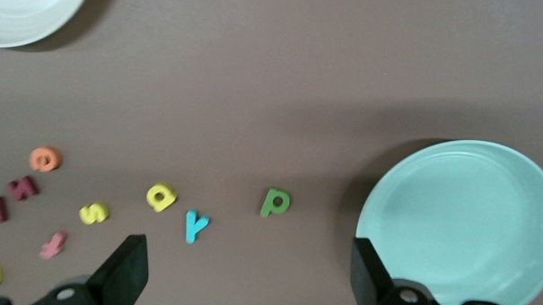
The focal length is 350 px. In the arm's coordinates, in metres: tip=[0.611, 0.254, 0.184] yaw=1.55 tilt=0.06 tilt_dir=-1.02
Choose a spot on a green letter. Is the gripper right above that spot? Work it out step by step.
Green letter: pixel (275, 203)
Where the gripper would land: (271, 150)
Gap right in the picture ≈ 0.003 m
Gap up in the picture ≈ -0.056 m
Picture right, in the arm's axes = (cos(yaw), sin(yaw)) = (cos(1.55), sin(1.55)) = (0.021, 1.000)
Picture up, in the arm's axes = (-sin(yaw), cos(yaw)) = (-1.000, 0.021)
Move = gap right × picture right + gap up × picture up = 0.003 × (0.021, 1.000) + (-0.056) × (-1.000, 0.021) = (0.056, 0.002) m
New position = tip + move = (0.611, 0.254) + (0.056, 0.002) = (0.667, 0.256) m
Length of the move = √(0.056² + 0.002²) = 0.056 m
Lined up (within 0.02 m)? 0.056 ≥ 0.02, so no
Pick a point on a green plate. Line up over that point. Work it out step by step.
Green plate: pixel (459, 223)
Where the gripper would land: (271, 150)
Gap right in the picture ≈ 0.192 m
Gap up in the picture ≈ -0.077 m
Picture right, in the arm's axes = (cos(yaw), sin(yaw)) = (cos(1.55), sin(1.55)) = (0.021, 1.000)
Picture up, in the arm's axes = (-sin(yaw), cos(yaw)) = (-1.000, 0.021)
Move = gap right × picture right + gap up × picture up = 0.192 × (0.021, 1.000) + (-0.077) × (-1.000, 0.021) = (0.081, 0.190) m
New position = tip + move = (0.611, 0.254) + (0.081, 0.190) = (0.692, 0.444) m
Length of the move = √(0.081² + 0.190²) = 0.207 m
Lined up before the move (within 0.02 m)? 0.207 ≥ 0.02, so no
